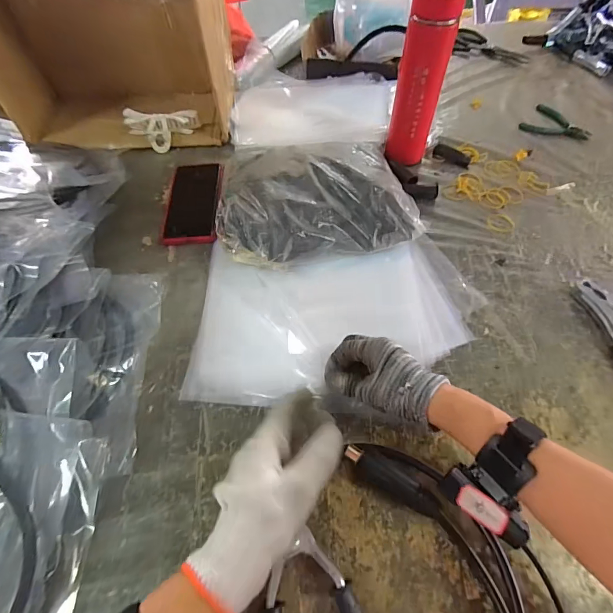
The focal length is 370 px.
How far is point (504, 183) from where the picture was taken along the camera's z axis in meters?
0.584

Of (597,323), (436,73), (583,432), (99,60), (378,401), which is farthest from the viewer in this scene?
(99,60)

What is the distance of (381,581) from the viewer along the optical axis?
1.013 ft

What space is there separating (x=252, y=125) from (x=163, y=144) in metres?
0.157

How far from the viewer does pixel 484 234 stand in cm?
52.9

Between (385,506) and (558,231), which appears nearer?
(385,506)

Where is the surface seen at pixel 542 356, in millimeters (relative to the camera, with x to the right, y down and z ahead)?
(270, 57, 418)

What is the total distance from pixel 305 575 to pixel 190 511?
11.5cm

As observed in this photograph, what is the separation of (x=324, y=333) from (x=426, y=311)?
0.421ft

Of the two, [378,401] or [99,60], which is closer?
[378,401]

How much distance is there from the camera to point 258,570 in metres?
0.242

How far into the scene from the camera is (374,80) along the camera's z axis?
0.680 m

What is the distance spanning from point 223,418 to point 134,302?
0.192 metres

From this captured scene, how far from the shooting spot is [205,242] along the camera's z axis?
524 millimetres

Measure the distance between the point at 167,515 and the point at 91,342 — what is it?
0.208 metres

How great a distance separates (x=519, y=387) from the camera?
399 mm

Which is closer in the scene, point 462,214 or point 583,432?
point 583,432

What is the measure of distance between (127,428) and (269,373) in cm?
15.1

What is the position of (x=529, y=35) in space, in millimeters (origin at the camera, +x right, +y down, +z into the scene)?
(543, -660, 876)

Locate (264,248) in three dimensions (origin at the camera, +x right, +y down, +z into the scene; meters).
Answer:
(-0.052, -0.073, 0.461)

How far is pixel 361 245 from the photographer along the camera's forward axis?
1.595 ft

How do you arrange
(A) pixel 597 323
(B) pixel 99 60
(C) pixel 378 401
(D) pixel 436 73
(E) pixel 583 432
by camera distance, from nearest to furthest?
(C) pixel 378 401 < (E) pixel 583 432 < (A) pixel 597 323 < (D) pixel 436 73 < (B) pixel 99 60

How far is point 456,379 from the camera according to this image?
0.406 metres
